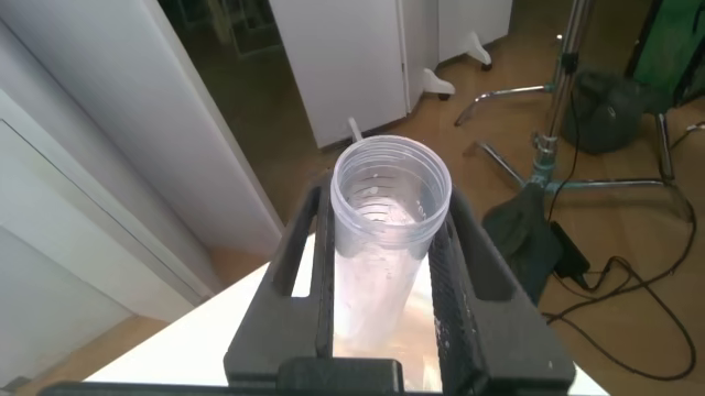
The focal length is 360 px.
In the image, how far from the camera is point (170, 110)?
2.574ft

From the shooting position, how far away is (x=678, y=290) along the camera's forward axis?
0.890 meters

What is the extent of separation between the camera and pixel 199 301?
3.104ft

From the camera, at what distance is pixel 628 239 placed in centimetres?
99.2

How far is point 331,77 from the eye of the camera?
1258mm

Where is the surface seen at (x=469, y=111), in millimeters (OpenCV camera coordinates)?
(479, -362, 1427)

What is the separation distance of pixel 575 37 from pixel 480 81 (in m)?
0.947

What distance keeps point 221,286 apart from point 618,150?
4.475ft

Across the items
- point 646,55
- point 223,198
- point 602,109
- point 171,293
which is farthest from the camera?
point 646,55

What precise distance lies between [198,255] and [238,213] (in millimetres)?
176

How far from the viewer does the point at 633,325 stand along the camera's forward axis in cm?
85.9

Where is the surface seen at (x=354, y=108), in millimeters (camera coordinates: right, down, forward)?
(16, -360, 1375)

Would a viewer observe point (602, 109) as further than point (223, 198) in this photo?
Yes

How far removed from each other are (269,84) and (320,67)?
2.598 feet

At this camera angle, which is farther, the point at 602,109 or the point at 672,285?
the point at 602,109

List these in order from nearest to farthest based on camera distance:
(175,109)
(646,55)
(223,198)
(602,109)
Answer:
(175,109) < (223,198) < (602,109) < (646,55)

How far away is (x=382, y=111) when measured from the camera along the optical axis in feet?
4.700

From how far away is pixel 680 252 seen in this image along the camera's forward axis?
0.949 metres

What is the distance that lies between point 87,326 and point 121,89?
805mm

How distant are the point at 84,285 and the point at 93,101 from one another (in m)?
0.560

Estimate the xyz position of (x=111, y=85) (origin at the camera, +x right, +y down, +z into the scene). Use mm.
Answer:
(-504, -248, 750)

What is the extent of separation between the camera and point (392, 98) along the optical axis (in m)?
1.404

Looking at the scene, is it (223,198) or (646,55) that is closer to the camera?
(223,198)
